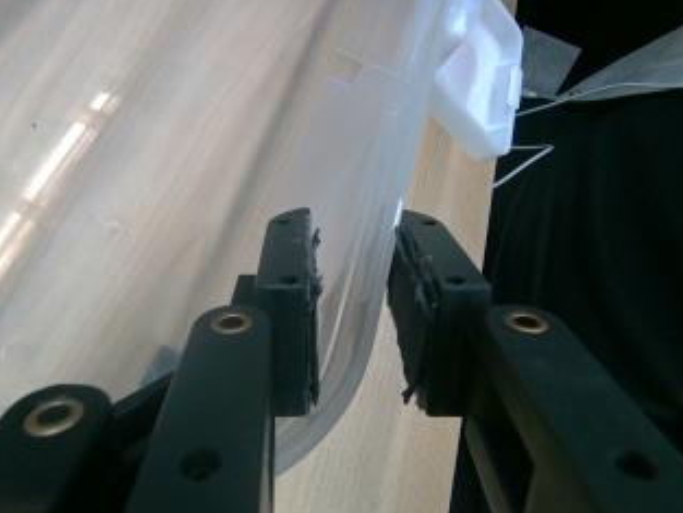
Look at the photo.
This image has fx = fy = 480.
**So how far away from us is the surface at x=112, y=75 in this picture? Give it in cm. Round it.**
About 20 cm

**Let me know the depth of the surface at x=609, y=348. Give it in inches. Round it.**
About 9 in

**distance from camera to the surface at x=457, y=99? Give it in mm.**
About 172 mm

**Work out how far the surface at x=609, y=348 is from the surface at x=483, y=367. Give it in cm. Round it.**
About 18 cm

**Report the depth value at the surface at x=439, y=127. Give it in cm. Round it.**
About 26 cm

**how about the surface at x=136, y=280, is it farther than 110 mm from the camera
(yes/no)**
Yes

